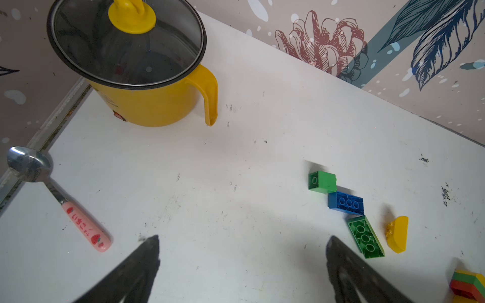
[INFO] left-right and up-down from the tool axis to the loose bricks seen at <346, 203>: right 204 mm, down 150 mm
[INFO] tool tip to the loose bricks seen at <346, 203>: 314 mm
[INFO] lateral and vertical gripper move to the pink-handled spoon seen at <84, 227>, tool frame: left 206 mm, down 101 mm
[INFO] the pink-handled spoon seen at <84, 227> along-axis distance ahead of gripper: 93 mm
